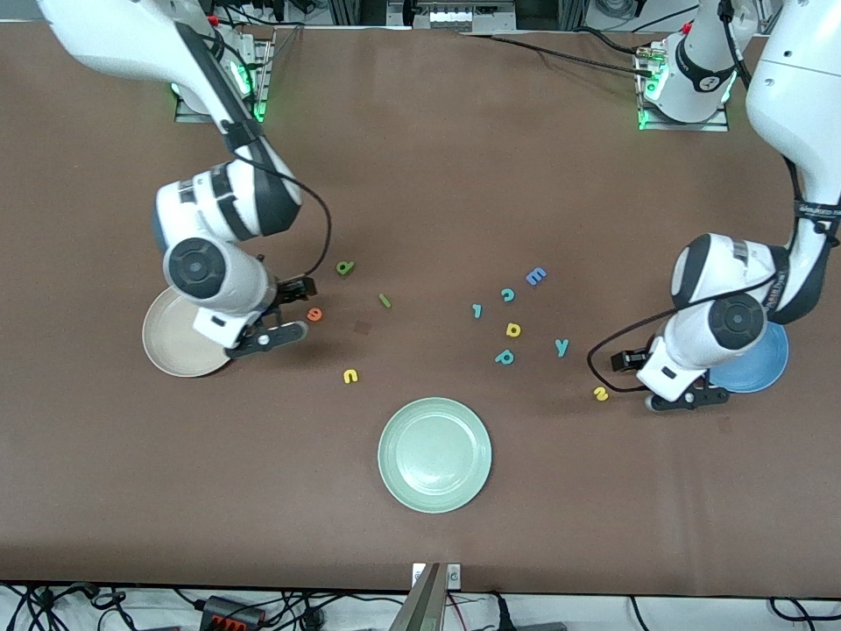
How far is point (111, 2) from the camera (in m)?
0.597
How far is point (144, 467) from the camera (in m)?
1.021
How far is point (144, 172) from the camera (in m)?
1.222
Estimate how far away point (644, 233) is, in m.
1.175
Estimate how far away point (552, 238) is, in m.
1.171
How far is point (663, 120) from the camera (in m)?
1.269
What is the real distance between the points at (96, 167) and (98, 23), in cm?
73.3
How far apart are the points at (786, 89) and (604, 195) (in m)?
0.573
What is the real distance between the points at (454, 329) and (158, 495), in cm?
60.6
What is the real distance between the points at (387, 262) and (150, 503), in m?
0.613
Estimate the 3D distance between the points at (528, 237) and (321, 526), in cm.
67.8
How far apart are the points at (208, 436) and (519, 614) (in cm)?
62.8
